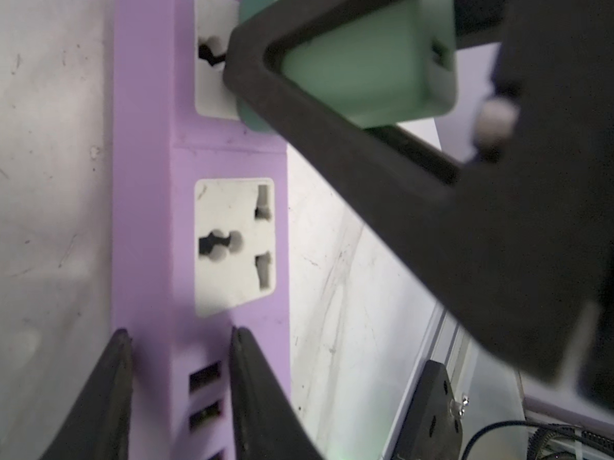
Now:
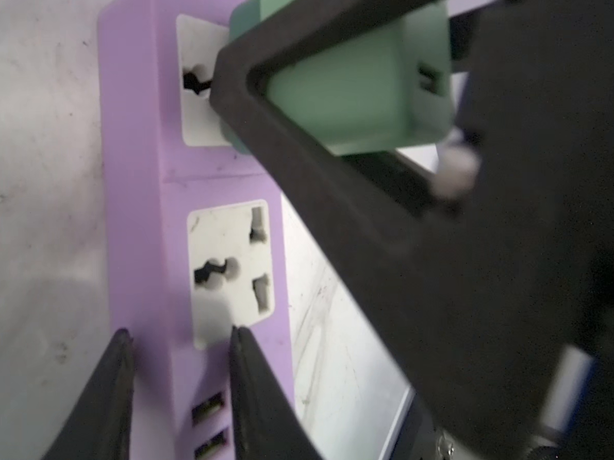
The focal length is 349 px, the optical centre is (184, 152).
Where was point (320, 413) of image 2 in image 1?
[344, 365]
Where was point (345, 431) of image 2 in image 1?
[366, 385]
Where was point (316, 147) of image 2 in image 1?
moved
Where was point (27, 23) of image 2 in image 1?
[111, 12]
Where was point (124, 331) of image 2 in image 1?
on the gripper
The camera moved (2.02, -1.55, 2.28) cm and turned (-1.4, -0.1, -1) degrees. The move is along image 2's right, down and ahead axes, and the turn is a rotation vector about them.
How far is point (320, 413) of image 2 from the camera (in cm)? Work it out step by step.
In image 1: (344, 365)
Lens distortion: small, but non-square pixels can throw off triangulation
Depth ≈ 17.5 cm
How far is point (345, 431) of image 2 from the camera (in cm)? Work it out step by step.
In image 1: (366, 385)
Lens distortion: small, but non-square pixels can throw off triangulation
Depth ≈ 18.8 cm
